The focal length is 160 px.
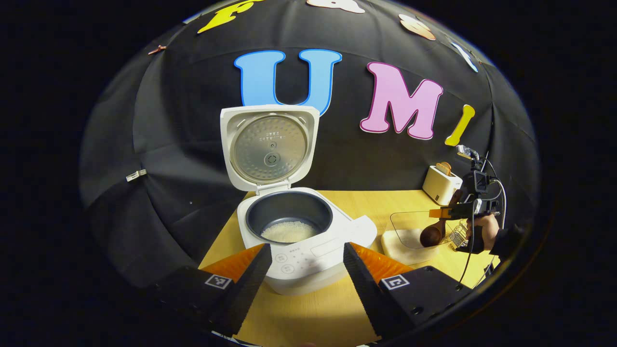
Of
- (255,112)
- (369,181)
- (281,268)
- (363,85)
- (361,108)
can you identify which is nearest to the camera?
(281,268)

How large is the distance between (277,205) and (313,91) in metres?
0.409

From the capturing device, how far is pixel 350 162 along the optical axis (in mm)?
605

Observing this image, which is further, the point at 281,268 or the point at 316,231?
the point at 316,231

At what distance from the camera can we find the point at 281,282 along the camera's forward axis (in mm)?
163

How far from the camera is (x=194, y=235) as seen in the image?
56.2 cm

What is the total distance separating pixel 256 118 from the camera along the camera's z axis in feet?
0.995

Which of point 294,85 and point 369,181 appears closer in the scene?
point 294,85

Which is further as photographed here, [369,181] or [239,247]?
[369,181]

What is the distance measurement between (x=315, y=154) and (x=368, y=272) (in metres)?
0.522

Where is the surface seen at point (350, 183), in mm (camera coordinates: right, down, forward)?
(193, 34, 686)

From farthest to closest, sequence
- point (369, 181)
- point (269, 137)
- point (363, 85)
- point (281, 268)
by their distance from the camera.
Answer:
point (369, 181) → point (363, 85) → point (269, 137) → point (281, 268)

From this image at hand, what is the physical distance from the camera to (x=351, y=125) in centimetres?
49.3

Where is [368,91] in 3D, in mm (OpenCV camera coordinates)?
(199, -320, 408)

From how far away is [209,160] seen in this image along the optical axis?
55.8 cm

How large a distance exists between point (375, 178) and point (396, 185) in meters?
0.153

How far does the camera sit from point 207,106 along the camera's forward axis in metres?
0.411

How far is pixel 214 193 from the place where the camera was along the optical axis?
0.637 metres

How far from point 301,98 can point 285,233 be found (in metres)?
0.465

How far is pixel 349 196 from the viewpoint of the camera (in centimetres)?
70.4

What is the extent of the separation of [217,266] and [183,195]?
2.199 ft

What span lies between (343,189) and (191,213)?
75.2cm

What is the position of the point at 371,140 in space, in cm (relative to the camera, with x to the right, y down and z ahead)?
(23.9, -15.8, 53.3)
